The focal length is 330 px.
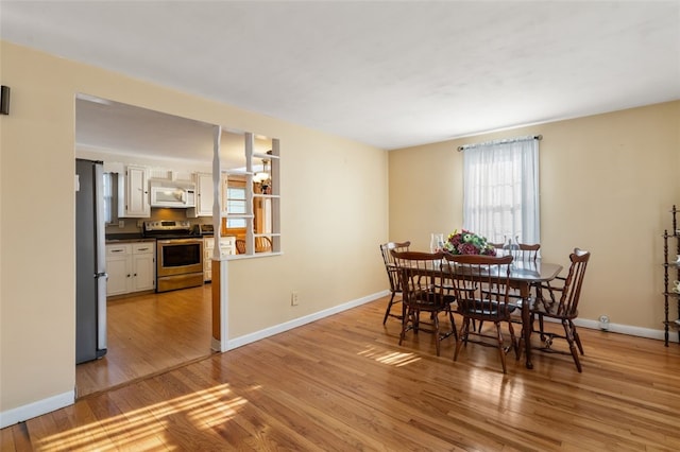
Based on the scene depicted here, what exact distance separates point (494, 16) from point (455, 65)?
60cm

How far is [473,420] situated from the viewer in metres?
2.02

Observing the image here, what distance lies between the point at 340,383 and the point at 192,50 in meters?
2.65

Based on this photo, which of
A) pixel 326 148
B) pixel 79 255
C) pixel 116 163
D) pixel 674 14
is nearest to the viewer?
pixel 674 14

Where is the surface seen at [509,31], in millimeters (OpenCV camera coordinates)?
(1055, -1214, 2033)

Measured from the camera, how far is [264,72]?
260 cm

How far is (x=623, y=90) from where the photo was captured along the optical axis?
3.00 meters

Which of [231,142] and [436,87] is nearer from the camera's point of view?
[436,87]

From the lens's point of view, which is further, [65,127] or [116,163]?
[116,163]

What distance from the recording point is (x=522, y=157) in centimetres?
412

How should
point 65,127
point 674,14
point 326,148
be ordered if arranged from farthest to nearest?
point 326,148
point 65,127
point 674,14

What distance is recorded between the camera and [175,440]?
1.89 meters

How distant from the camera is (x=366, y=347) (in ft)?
10.6

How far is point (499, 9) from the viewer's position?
181cm

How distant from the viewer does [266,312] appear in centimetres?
358

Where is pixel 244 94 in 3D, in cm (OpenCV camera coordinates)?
(-88, -122, 304)

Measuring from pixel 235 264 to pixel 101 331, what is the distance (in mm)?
1315

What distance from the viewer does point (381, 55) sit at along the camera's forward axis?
2.33 metres

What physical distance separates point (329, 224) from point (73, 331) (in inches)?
112

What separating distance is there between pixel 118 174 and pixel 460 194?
18.5 feet

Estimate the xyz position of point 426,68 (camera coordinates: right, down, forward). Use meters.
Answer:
(0.67, -1.22, 2.53)

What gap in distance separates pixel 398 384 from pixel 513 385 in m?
0.85

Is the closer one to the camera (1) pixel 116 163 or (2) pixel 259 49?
(2) pixel 259 49
